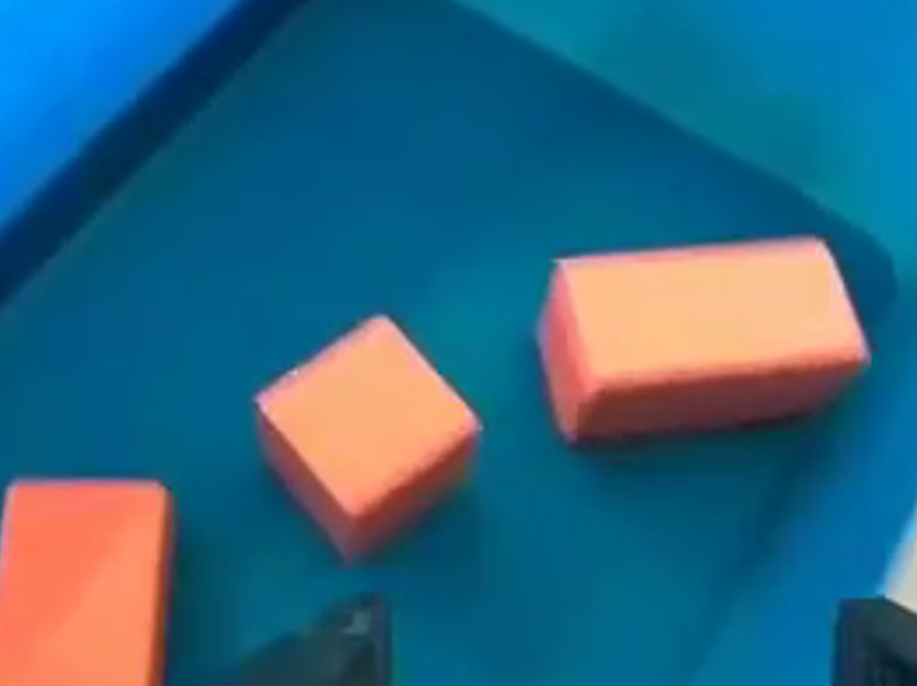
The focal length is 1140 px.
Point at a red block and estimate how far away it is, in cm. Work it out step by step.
Pixel: (698, 337)
Edge pixels: (545, 352), (855, 321)
Apparent size = √((855 − 545)² + (352 − 321)²) = 312 px
Actual size ≈ 6.5 cm
Depth = focal length × actual size / apparent size = 1140 × 6.5 / 312 = 23.8 cm
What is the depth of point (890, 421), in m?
0.235
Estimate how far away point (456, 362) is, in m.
0.251
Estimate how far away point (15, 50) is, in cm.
21.1
